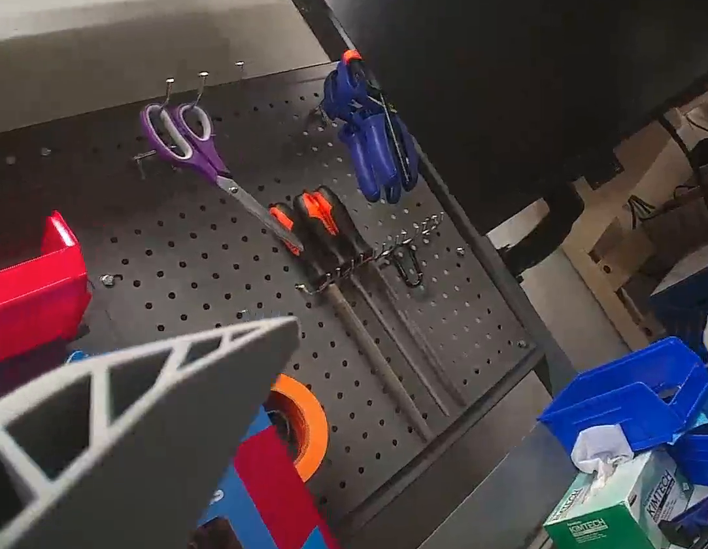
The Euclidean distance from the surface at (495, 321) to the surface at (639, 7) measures 46 cm.
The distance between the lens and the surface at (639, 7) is 58 cm.
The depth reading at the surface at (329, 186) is 83 cm.
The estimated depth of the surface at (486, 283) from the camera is 89 cm.
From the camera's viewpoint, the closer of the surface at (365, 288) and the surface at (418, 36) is the surface at (418, 36).
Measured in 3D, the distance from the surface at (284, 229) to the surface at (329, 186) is 17 cm.
